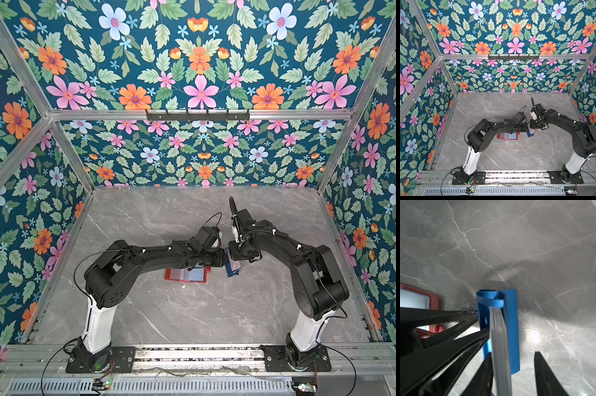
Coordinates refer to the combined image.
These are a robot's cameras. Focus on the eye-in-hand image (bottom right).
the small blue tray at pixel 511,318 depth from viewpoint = 12.6 cm
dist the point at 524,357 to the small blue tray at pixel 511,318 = 5.7 cm
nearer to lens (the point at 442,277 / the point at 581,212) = The point at 581,212
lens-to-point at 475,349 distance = 11.1 cm
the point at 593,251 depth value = 9.5 cm
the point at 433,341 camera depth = 11.7 cm
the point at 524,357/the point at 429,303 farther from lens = The point at 429,303
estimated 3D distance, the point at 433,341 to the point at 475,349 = 4.3 cm
